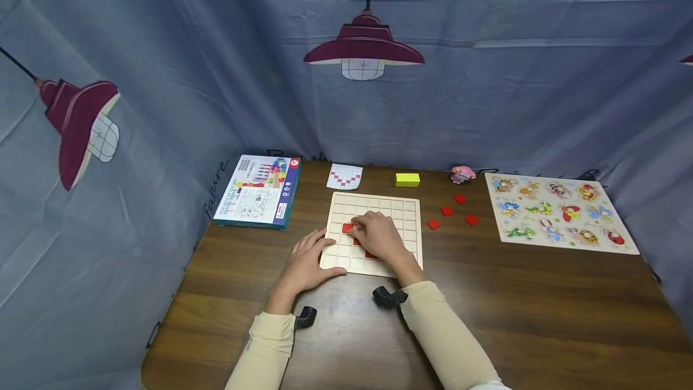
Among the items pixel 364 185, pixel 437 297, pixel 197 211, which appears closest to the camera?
pixel 437 297

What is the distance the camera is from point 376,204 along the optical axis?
65.0 cm

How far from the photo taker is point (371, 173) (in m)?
0.718

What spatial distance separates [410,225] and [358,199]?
5.84 inches

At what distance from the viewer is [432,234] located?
1.982 feet

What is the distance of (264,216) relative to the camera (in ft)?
1.955

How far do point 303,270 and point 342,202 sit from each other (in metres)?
0.223

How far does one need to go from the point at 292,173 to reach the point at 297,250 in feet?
0.769

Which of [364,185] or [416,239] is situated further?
[364,185]

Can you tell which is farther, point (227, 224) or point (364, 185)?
point (364, 185)

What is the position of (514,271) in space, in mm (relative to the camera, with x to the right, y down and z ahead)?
(379, 184, 555)

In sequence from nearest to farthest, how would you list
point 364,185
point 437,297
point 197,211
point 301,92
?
point 437,297, point 301,92, point 197,211, point 364,185

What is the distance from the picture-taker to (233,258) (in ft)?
1.867

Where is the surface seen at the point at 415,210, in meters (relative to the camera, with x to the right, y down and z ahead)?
(0.189, 0.043, 0.641)

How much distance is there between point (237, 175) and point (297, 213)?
0.199 metres

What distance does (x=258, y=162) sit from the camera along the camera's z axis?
693 millimetres

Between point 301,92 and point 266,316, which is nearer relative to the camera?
point 266,316

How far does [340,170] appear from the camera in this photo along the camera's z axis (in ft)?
2.383

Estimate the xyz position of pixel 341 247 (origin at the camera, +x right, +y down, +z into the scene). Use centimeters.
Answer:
(0.2, 13.5, 58.8)

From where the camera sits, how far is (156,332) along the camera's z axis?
488mm

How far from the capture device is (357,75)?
1.534 ft

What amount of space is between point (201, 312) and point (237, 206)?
0.254 metres

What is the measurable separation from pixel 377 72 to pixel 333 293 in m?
0.486
